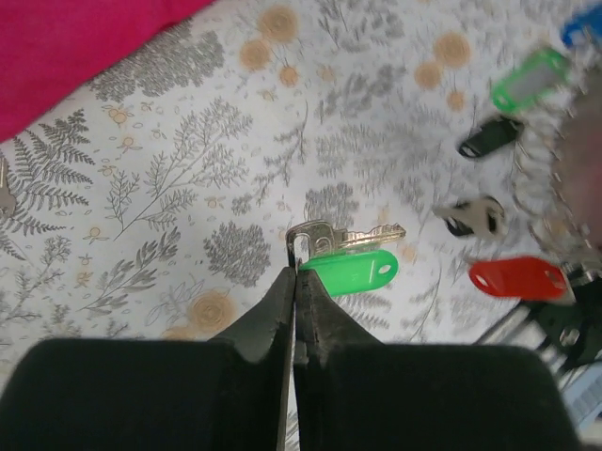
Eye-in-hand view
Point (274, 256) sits 34.2 centimetres from the camera.
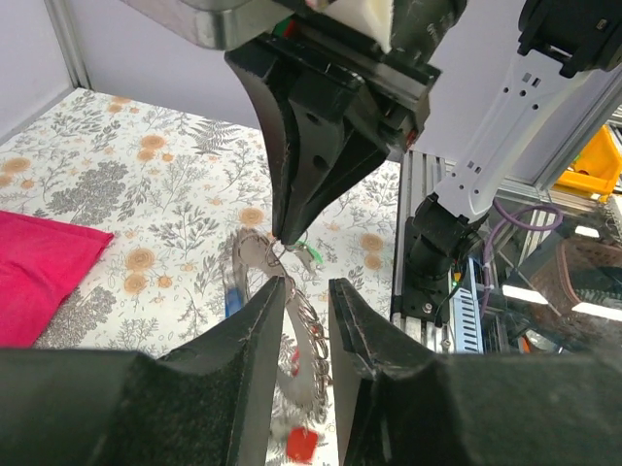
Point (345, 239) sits 62.3 centimetres from the camera.
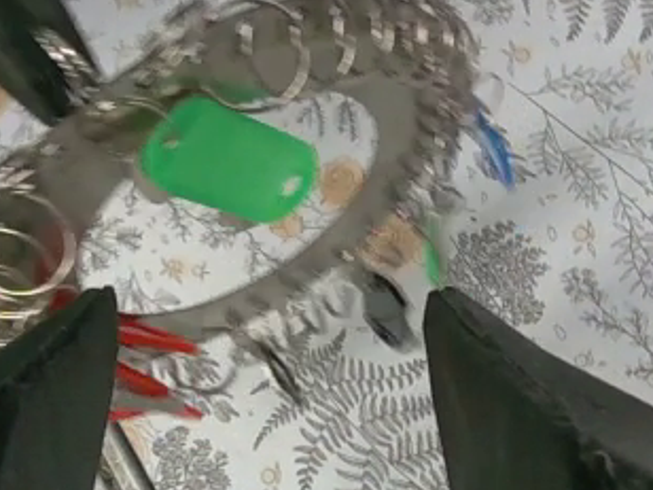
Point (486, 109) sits 46.1 centimetres from the camera.
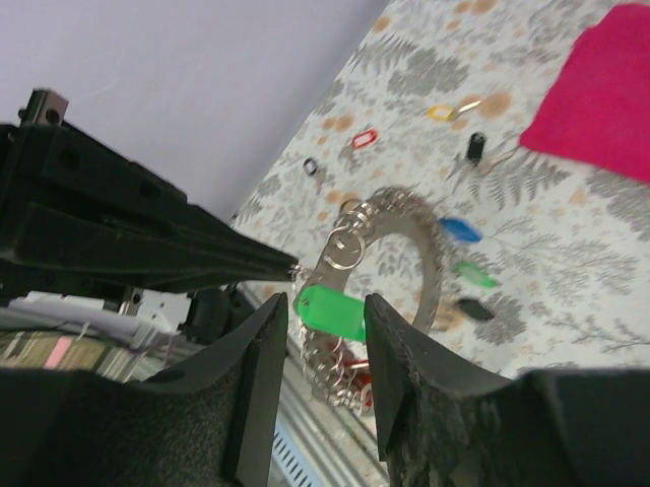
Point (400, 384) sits 6.8 centimetres from the camera.
